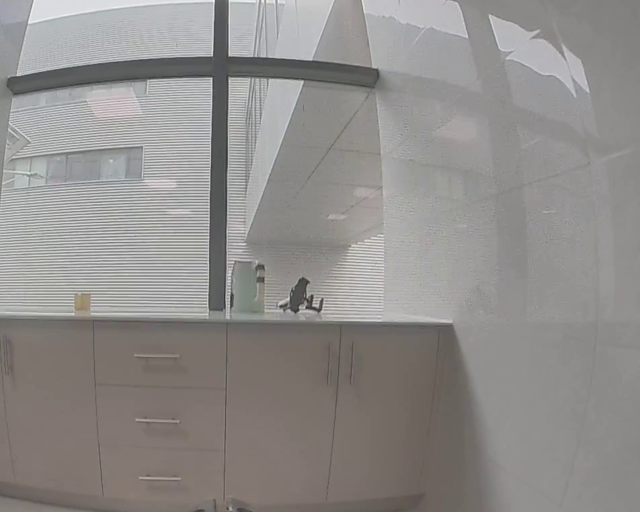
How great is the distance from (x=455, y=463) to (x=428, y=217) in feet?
2.994

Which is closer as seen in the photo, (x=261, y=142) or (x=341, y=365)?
(x=341, y=365)

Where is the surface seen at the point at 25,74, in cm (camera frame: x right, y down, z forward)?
(-149.1, -109.4, 138.4)

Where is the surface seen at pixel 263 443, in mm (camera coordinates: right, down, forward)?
(-163, 622, 1049)

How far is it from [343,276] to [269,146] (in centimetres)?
73.1

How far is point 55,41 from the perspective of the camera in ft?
4.973

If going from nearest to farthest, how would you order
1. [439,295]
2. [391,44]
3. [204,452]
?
[204,452]
[439,295]
[391,44]

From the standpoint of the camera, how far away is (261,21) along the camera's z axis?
181.2cm

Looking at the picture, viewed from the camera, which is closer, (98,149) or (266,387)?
(266,387)

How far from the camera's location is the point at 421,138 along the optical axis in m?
1.472

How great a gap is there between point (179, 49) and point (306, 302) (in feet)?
4.851

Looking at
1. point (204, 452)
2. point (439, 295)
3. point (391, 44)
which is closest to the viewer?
point (204, 452)

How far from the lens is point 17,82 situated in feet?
4.491

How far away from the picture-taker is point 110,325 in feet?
3.131

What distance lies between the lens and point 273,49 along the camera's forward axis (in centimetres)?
180.5

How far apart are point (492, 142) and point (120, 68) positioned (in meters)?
1.687

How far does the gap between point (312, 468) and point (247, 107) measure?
1645 mm

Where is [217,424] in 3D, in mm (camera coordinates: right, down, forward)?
(-316, 547, 1015)

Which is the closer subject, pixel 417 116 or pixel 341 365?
pixel 341 365

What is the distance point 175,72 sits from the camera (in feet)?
5.224

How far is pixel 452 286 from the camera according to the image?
49.51 inches

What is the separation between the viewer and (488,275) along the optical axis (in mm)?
1090

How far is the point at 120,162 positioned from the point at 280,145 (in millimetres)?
810
